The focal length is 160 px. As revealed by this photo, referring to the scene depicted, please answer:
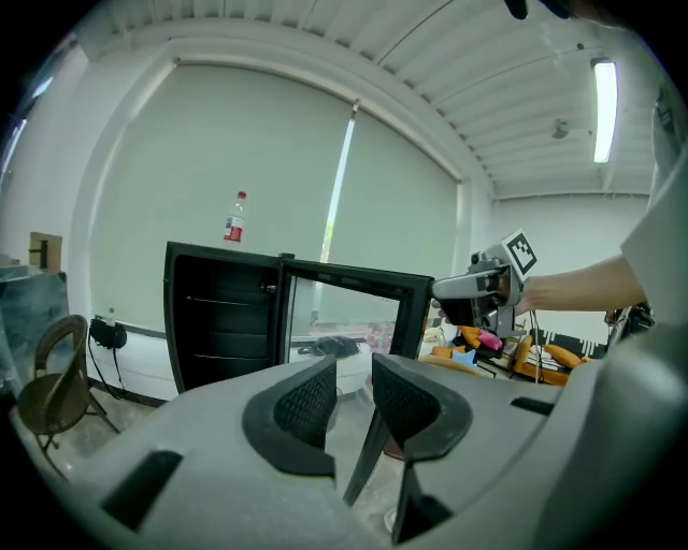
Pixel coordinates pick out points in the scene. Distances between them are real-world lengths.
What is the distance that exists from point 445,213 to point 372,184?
1142mm

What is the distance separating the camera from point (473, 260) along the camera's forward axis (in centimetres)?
24.9

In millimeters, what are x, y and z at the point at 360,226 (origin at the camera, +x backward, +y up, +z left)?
(-1260, 388, -89)

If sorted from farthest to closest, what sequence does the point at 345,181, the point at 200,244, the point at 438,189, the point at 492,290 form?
the point at 438,189, the point at 345,181, the point at 200,244, the point at 492,290

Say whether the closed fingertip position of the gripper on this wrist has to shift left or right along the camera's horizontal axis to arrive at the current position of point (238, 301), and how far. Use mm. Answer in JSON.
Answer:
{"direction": "left", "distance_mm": 535}

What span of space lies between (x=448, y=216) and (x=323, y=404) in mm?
2329

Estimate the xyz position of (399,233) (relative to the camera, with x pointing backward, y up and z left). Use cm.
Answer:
(-145.5, 38.4, -46.4)

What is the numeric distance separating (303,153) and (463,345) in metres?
2.37

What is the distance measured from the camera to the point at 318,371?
0.08m

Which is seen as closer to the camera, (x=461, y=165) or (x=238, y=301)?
(x=238, y=301)

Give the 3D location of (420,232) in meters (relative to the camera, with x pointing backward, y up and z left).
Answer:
(-1.596, 0.443, -0.746)

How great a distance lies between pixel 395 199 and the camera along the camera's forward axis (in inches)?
54.88

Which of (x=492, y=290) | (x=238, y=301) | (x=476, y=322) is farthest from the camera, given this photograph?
(x=238, y=301)

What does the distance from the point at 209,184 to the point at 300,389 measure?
4.073 ft

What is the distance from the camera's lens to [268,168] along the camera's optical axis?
2.939 feet

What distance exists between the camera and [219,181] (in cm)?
77.0

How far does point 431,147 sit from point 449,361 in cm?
210.1

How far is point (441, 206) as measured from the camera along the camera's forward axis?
174.7 cm

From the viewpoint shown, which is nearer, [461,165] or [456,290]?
[456,290]

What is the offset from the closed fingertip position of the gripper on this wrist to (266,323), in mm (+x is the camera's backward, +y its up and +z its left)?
(-634, -193, 425)

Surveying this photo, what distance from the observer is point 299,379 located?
2.78 inches

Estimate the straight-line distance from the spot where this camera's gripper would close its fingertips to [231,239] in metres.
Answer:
0.62

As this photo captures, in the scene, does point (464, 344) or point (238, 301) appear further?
point (464, 344)

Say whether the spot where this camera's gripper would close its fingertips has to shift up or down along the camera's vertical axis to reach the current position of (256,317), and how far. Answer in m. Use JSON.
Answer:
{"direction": "down", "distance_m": 0.156}

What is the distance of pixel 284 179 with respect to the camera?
957mm

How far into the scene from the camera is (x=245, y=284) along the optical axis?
0.69 m

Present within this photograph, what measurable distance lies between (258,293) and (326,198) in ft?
2.63
